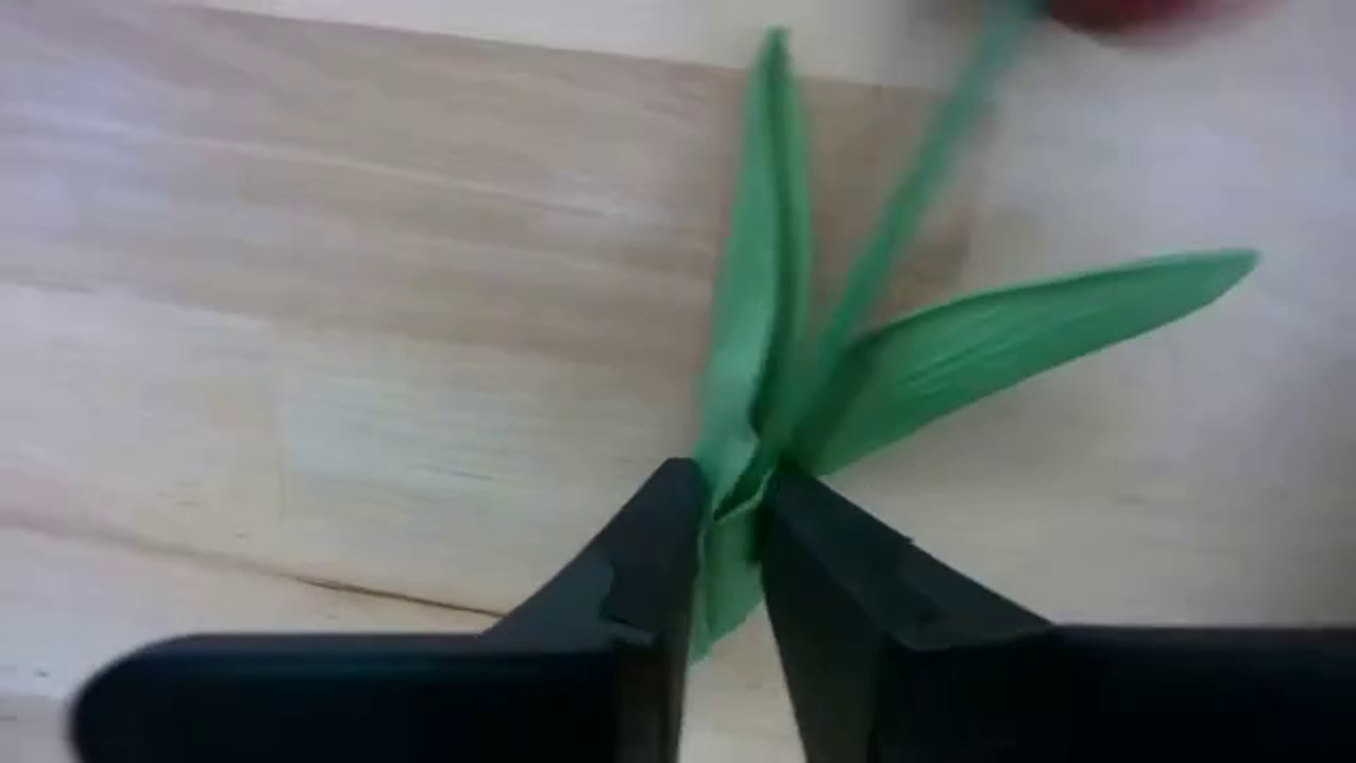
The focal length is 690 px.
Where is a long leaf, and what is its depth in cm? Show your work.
Position in the image: (954, 352)
Edge pixels: (809, 420), (1185, 254)
Size in pixels = √((1185 − 809)² + (420 − 254)²) = 411 px
Physical size ≈ 5.8 cm
Distance = focal length × physical size / size in pixels = 690 × 5.8 / 411 = 9.7 cm
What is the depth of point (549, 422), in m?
0.117
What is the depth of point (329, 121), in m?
0.103
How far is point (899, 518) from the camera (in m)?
0.117
